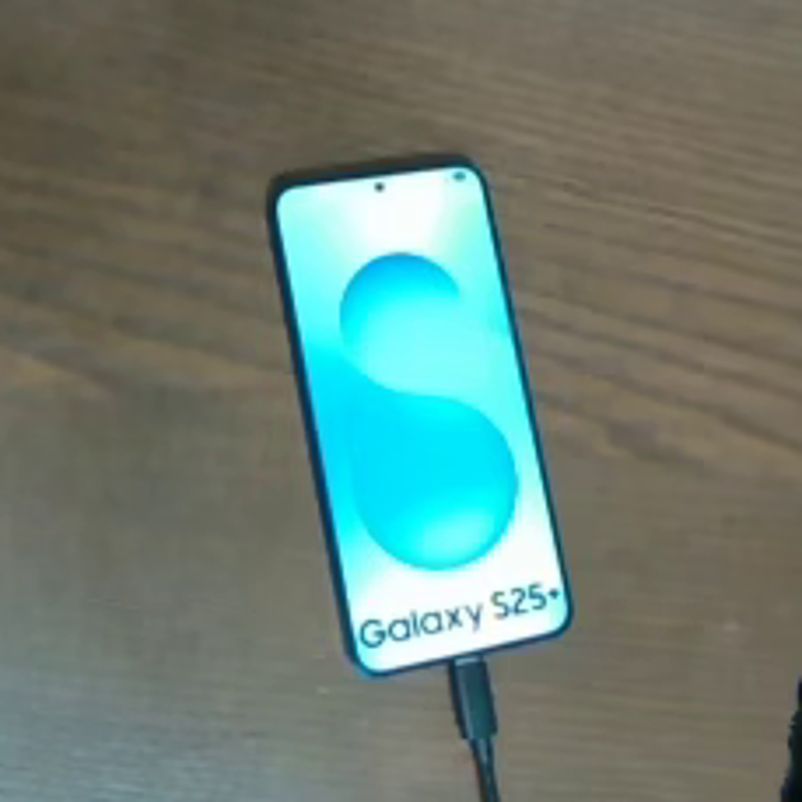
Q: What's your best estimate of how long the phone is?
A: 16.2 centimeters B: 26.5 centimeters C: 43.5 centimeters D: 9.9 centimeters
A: A
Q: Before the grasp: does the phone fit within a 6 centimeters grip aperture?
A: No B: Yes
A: A
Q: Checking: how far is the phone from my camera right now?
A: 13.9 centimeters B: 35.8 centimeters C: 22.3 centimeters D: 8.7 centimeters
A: B
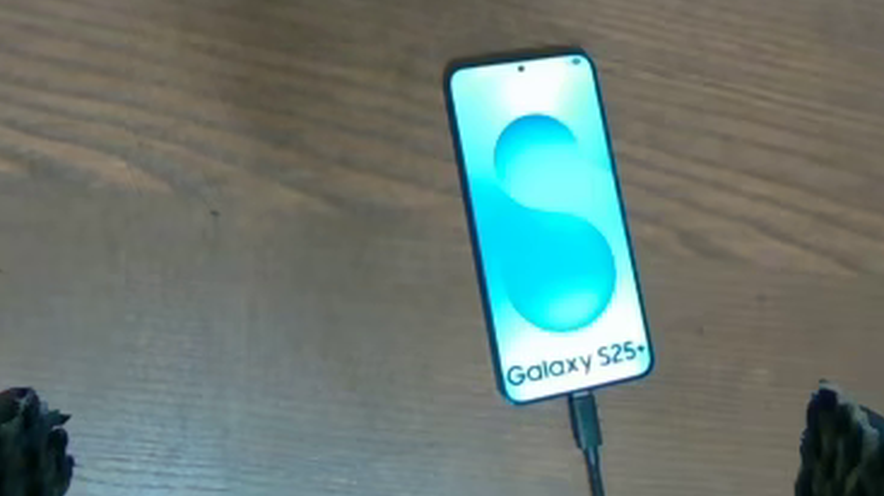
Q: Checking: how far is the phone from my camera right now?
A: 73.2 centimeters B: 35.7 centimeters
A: B
